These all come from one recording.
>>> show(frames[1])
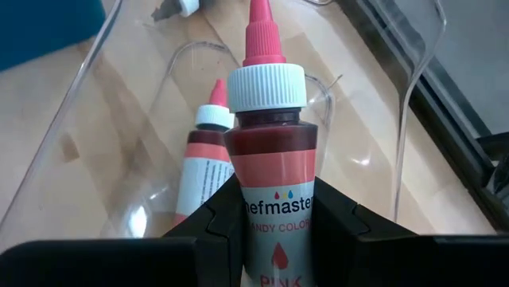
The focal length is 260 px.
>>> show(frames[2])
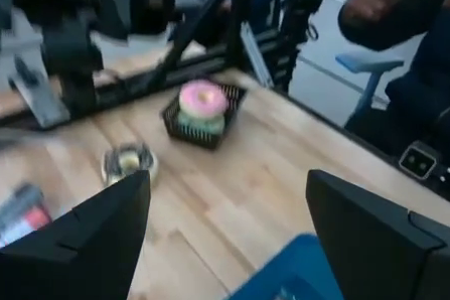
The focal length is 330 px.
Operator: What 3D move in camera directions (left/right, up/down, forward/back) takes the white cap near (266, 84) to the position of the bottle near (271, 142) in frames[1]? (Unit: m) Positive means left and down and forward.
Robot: [-0.002, 0.018, -0.002]
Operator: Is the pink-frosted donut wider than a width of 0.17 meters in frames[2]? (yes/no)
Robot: No
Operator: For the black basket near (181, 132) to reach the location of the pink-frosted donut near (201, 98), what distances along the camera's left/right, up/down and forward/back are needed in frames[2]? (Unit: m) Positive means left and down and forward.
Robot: [-0.034, -0.058, 0.013]
